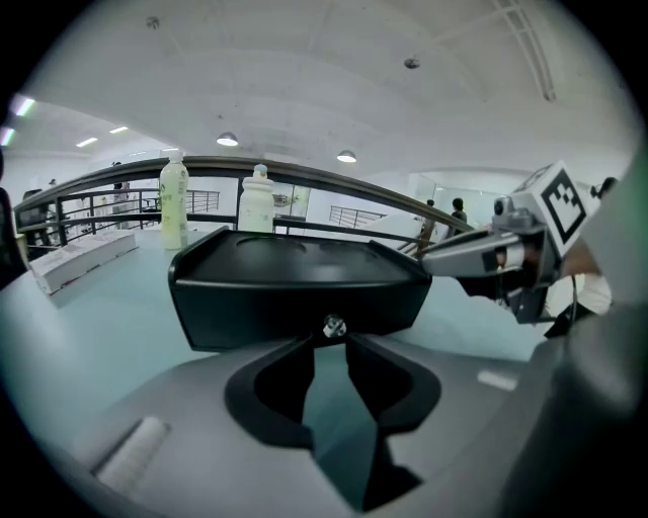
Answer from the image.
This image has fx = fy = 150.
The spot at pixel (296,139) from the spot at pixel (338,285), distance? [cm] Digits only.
616.3
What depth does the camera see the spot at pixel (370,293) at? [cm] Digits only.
13.3
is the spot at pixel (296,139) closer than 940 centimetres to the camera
Yes.
